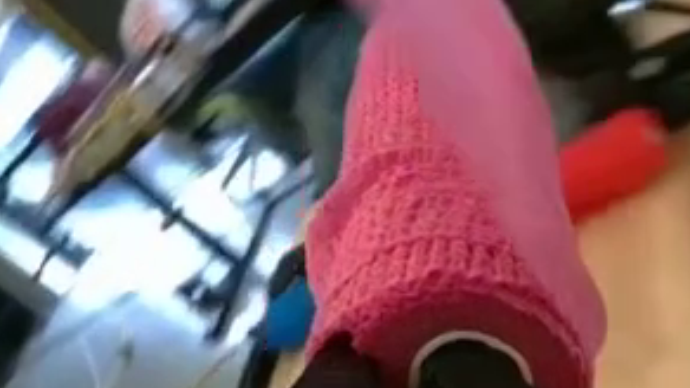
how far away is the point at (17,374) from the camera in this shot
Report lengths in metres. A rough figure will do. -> 4.19 meters.
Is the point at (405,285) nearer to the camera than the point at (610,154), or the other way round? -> The point at (405,285).
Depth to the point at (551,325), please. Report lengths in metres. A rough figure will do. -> 0.10 meters.
